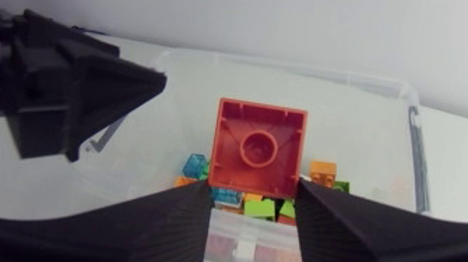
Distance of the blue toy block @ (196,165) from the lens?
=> Around 409 millimetres
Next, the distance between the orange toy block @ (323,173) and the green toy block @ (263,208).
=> Around 87 millimetres
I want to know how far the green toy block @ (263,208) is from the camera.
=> Around 324 millimetres
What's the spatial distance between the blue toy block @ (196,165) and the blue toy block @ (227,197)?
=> Around 66 millimetres
